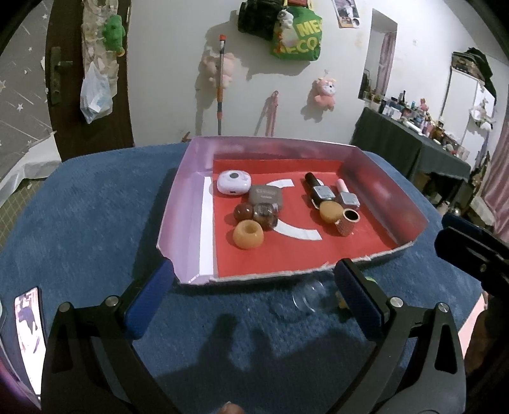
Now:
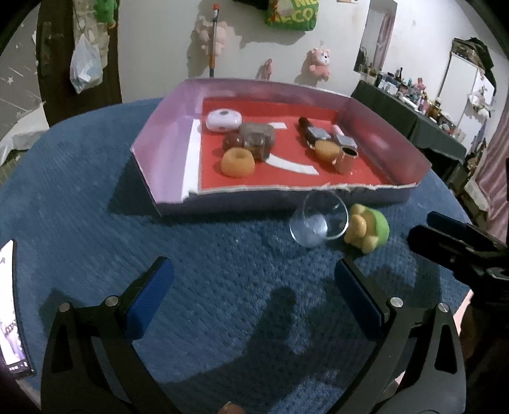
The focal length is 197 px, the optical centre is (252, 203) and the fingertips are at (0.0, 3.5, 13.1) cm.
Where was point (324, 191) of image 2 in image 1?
[323, 271]
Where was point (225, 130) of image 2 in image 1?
[235, 193]
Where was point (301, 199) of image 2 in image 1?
[302, 276]
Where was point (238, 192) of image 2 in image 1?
[250, 280]
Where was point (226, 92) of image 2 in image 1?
[235, 147]
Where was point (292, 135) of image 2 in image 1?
[299, 193]
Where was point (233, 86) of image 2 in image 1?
[242, 141]
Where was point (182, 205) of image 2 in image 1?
[202, 285]
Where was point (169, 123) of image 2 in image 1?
[183, 183]
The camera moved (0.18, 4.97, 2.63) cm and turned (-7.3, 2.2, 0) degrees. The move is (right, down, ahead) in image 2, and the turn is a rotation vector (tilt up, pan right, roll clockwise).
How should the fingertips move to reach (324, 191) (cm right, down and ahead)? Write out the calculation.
Same point in image 1: (323, 271)
Lens distortion: too large to triangulate
Depth by eye: about 15.0 cm
Right of the camera: about 5.7 cm
Down from the camera: about -0.9 cm
Offset = (right, down, depth) - fingertips = (5.7, -0.9, 15.0) - (0.0, 3.5, 13.1) = (5.7, -4.4, 1.9) cm
Would the fingertips close on that exact spot? no
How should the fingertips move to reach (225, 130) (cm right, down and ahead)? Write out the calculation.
Same point in image 1: (235, 193)
Lens distortion: too large to triangulate
Depth by eye: about 25.7 cm
Right of the camera: about -3.8 cm
Down from the camera: about -10.2 cm
Offset = (right, down, depth) - fingertips = (-3.8, -10.2, 25.7) - (0.0, 3.5, 13.1) = (-3.8, -13.7, 12.6) cm
Would the fingertips close on that exact spot? no
